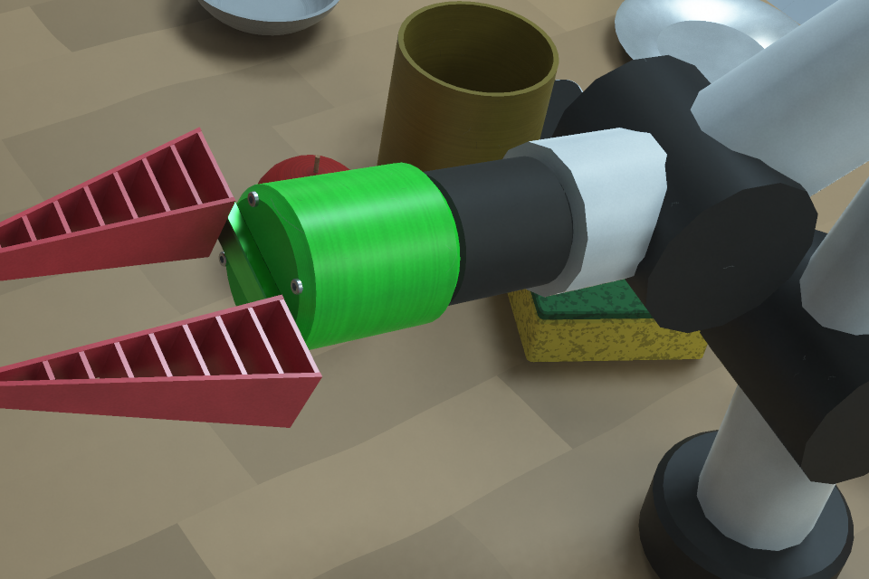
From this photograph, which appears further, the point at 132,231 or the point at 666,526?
the point at 666,526

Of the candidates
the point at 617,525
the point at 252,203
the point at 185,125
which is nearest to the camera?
the point at 252,203

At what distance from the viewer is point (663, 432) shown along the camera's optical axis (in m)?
0.790

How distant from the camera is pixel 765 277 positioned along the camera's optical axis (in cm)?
58.6

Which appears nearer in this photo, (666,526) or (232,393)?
(232,393)

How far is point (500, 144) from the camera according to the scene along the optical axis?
0.824 metres

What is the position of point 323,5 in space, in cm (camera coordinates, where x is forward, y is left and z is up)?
(100.5, 7.2, 18.5)

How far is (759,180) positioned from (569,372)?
11.05 inches

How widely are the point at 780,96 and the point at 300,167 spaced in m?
0.320

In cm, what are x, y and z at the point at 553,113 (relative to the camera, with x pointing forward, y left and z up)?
(96.4, -7.4, 11.0)

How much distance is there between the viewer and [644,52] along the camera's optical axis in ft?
3.360

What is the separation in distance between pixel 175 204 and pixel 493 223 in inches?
4.14

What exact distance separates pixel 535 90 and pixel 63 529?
0.328m

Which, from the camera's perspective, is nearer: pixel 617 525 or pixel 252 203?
pixel 252 203

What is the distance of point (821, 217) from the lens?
94.2 cm

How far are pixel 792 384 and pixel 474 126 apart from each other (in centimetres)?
26.0

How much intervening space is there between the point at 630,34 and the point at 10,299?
0.462 m

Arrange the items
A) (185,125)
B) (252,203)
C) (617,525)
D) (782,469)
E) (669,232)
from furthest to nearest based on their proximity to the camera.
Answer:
(185,125) → (617,525) → (782,469) → (669,232) → (252,203)

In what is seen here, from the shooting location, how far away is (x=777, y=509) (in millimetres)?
679

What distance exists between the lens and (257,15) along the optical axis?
1000 millimetres

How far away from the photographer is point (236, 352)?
0.455 metres

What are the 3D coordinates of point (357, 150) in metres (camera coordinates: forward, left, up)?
(0.921, 0.046, 0.083)

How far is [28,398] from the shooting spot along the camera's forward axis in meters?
0.435
